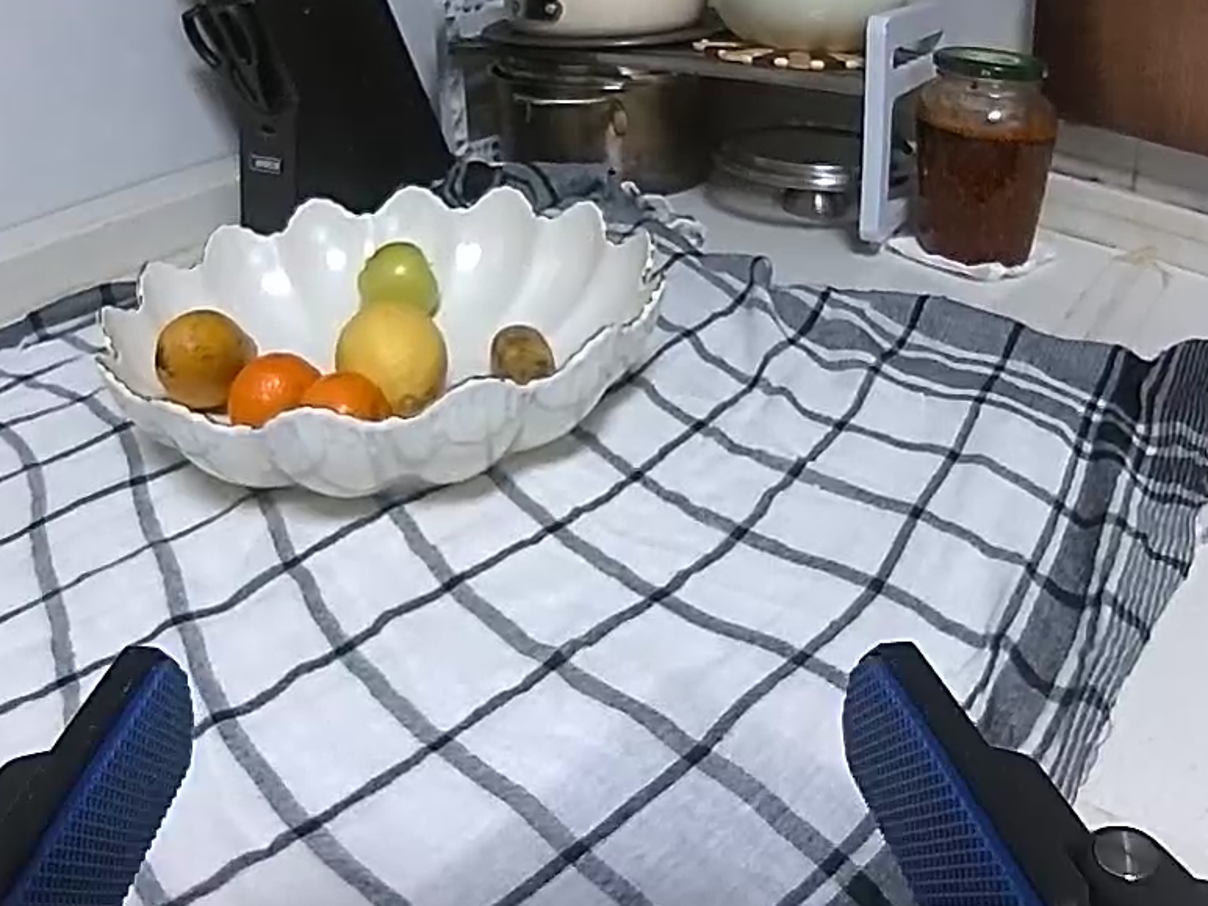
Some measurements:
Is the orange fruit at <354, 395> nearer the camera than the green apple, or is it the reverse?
the orange fruit
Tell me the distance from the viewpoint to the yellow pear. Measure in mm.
445 millimetres
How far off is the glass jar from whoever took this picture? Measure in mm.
573 millimetres
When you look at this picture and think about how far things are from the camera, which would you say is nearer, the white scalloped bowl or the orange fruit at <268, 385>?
the orange fruit
